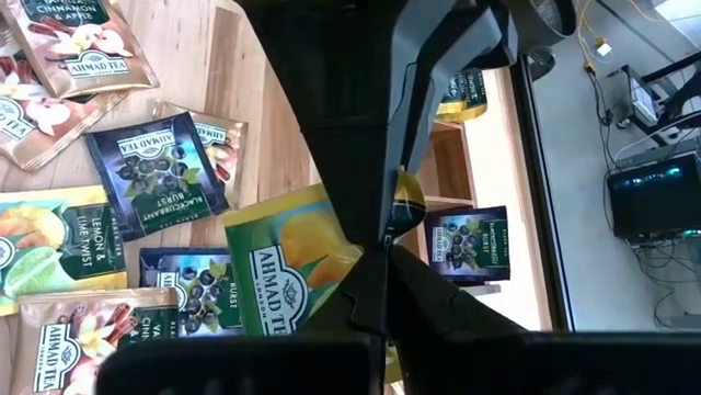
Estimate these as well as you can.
Operator: Quick one: depth of the point at (273,128)?
Robot: 29.3 cm
Operator: Is the point at (160,150) less than 14 cm away from where the picture was taken? Return a boolean.
Robot: false
Operator: Tell me the distance from the viewpoint to the point at (613,167).
Robot: 260.9 cm
Operator: What distance separates the point at (283,30) from the camera?
Robot: 9.5 cm
Operator: Seen from the camera, which is farther off, the point at (311,114) or the point at (85,333)?
Robot: the point at (85,333)
Operator: Not the pixel distance, the real one: how far is the point at (273,128) from the point at (160,150)?
Robot: 8.9 cm
Operator: What's the distance from my viewpoint to the point at (11,254)?
Robot: 18.7 cm
